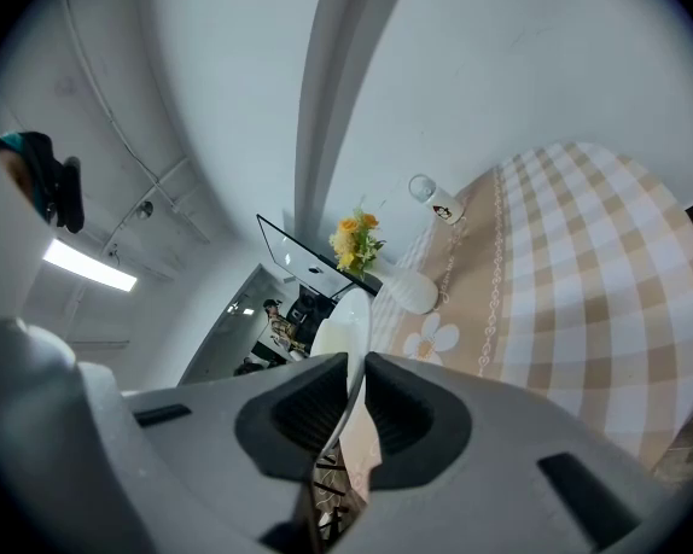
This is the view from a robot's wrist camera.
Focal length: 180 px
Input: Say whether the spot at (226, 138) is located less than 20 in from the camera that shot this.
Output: no
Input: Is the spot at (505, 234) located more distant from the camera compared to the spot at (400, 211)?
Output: no
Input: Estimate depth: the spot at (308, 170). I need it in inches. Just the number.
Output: 39
